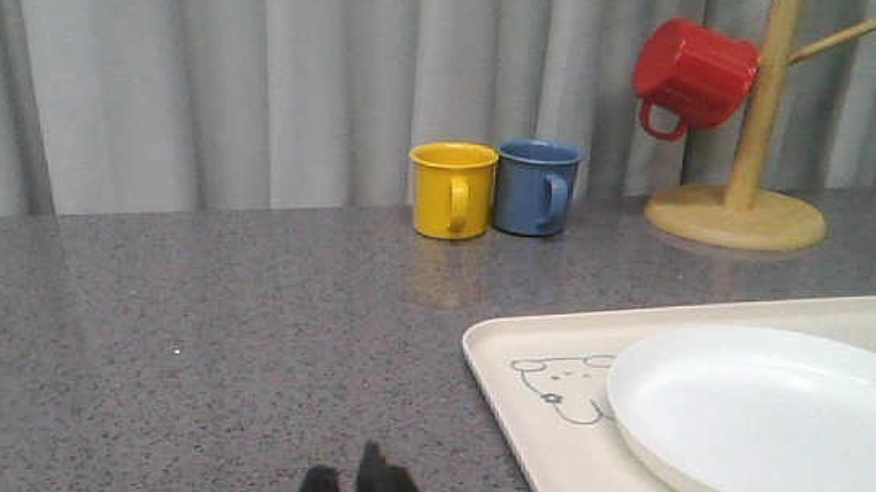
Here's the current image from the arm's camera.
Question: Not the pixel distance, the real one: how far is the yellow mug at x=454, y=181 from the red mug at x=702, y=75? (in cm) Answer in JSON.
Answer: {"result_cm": 21.1}

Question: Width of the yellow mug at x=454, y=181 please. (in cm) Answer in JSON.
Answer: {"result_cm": 6.5}

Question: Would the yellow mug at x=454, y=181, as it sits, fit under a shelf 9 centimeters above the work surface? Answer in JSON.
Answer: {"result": true}

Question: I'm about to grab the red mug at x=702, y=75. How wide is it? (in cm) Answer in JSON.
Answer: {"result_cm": 9.2}

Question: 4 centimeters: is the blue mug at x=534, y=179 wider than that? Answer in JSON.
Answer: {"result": true}

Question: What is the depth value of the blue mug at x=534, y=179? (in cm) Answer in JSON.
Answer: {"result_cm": 67.4}

